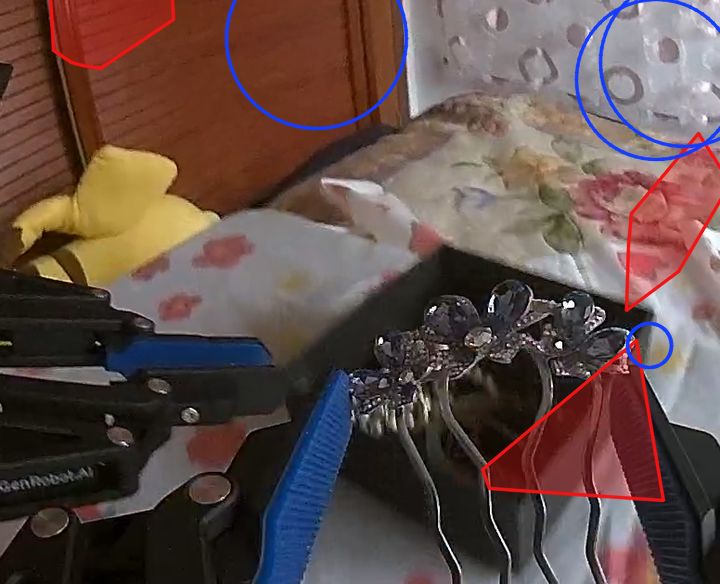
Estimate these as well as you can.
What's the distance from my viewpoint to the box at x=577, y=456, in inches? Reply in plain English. Relative to the camera, the box at x=577, y=456 sits at a depth of 8.1 inches.
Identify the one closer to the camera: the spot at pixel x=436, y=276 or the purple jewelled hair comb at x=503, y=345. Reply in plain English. In the comparison between the spot at pixel x=436, y=276 and the purple jewelled hair comb at x=503, y=345, the closer to the camera is the purple jewelled hair comb at x=503, y=345.
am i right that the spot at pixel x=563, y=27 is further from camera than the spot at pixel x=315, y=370 Yes.
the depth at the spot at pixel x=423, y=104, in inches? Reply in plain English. The z-distance from the camera to the spot at pixel x=423, y=104 is 91.5 inches.
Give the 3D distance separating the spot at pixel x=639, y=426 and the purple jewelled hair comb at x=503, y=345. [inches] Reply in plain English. Measured in 3D, the distance from the spot at pixel x=639, y=426 to the purple jewelled hair comb at x=503, y=345 is 1.5 inches.
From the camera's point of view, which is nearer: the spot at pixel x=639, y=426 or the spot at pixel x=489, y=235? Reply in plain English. Between the spot at pixel x=639, y=426 and the spot at pixel x=489, y=235, the one more in the foreground is the spot at pixel x=639, y=426.
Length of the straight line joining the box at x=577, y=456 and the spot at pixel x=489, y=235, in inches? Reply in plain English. The estimated distance from the spot at pixel x=489, y=235 to the box at x=577, y=456 is 29.3 inches.
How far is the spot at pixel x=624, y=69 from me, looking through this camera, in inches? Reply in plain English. Relative to the camera, the spot at pixel x=624, y=69 sits at a depth of 67.6 inches.
